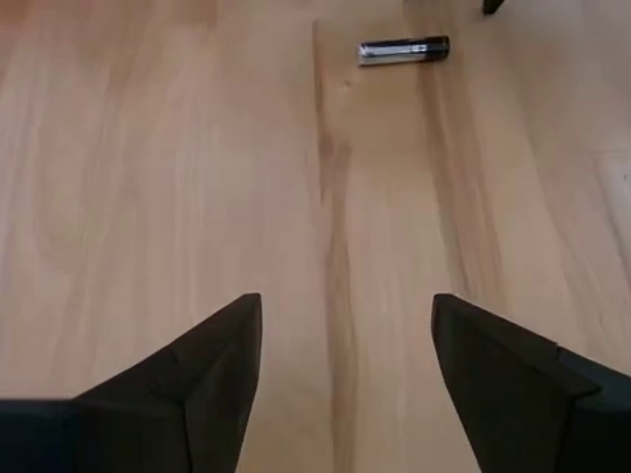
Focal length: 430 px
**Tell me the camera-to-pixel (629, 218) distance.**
Estimated at 17.9 centimeters.

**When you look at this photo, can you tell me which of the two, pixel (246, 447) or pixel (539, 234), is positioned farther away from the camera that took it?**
Pixel (539, 234) is deeper.

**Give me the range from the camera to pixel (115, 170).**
Roughly 17.8 centimeters from the viewpoint.

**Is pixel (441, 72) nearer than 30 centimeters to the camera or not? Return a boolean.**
True

